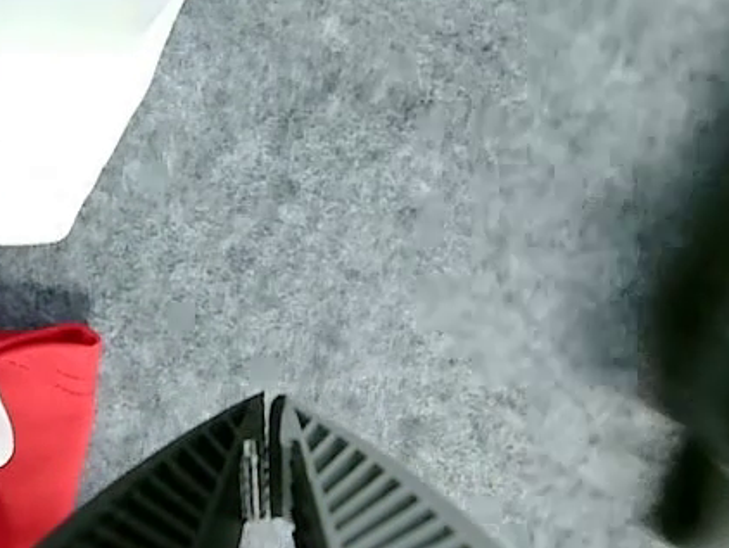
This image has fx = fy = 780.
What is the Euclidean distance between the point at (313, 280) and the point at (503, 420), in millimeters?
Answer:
approx. 67 mm
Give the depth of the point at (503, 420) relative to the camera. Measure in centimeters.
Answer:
approx. 21.8 cm
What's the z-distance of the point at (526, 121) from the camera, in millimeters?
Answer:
approx. 187 mm
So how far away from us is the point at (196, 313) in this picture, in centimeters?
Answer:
approx. 20.1 cm
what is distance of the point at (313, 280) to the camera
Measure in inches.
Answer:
approx. 7.9 in
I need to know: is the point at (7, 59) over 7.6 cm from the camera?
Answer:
yes
